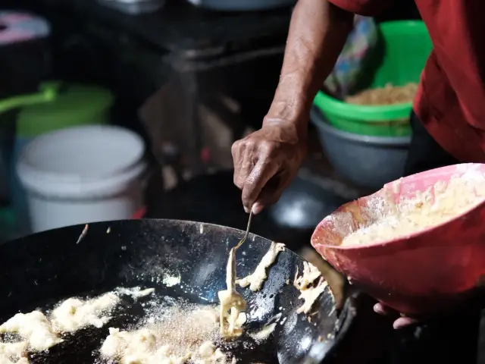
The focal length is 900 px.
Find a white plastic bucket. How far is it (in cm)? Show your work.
Position in the image: (82, 175)
Opposite edges: (24, 187), (144, 163)
Size in pixels = √((144 - 24)² + (187 - 163)²) = 122 px
Real size ≈ 26.0 cm
Distance = focal length × real size / size in pixels = 900 × 26.0 / 122 = 191.8 cm
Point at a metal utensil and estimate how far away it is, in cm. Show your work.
Position in the image: (231, 293)
Opposite edges: (225, 335), (251, 209)
Size in pixels = √((251 - 225)² + (335 - 209)²) = 129 px
Real size ≈ 19.0 cm
Distance = focal length × real size / size in pixels = 900 × 19.0 / 129 = 132.6 cm
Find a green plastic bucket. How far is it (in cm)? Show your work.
Position in the image: (391, 70)
Opposite edges: (353, 133), (423, 23)
Size in pixels = √((423 - 353)² + (133 - 23)²) = 130 px
Real size ≈ 28.3 cm
Distance = focal length × real size / size in pixels = 900 × 28.3 / 130 = 195.9 cm
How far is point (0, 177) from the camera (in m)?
2.14
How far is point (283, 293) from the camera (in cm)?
134.8
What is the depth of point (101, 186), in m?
1.86
